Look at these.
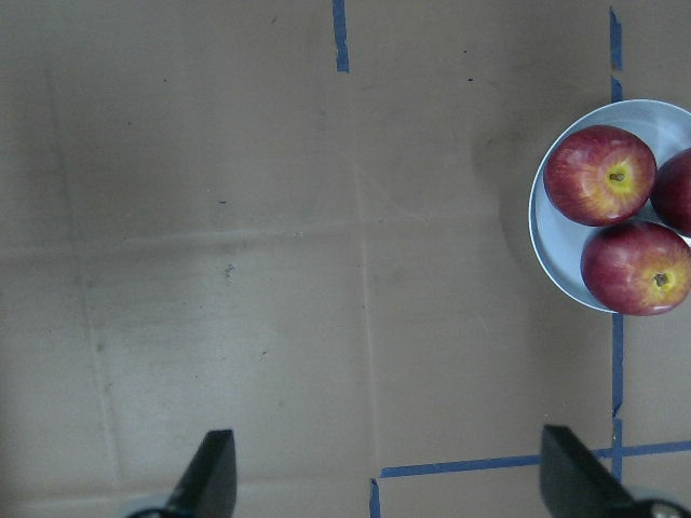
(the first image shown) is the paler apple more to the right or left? Right.
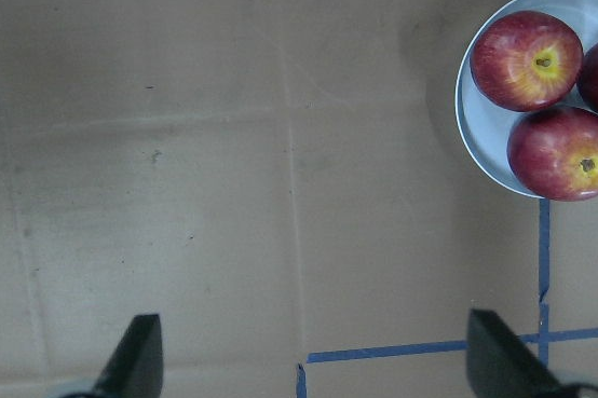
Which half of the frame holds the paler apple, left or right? Right.
